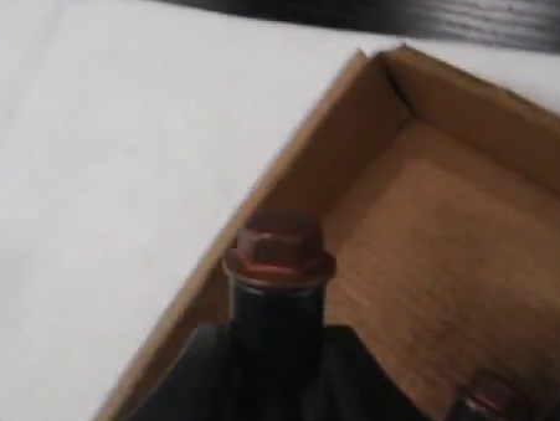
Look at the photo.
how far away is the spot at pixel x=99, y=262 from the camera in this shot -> about 0.248 meters
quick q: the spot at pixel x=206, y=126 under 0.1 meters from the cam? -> no
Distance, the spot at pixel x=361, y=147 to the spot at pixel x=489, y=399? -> about 0.086 meters
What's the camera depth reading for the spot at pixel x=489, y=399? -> about 0.170 meters
